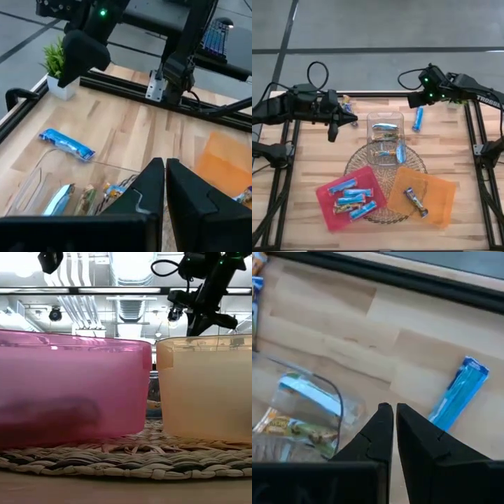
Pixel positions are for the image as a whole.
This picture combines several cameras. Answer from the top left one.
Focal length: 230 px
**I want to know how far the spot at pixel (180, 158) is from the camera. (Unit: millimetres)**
About 570 millimetres

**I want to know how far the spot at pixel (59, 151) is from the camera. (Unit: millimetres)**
About 530 millimetres

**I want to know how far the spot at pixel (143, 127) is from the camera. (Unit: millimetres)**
About 633 millimetres

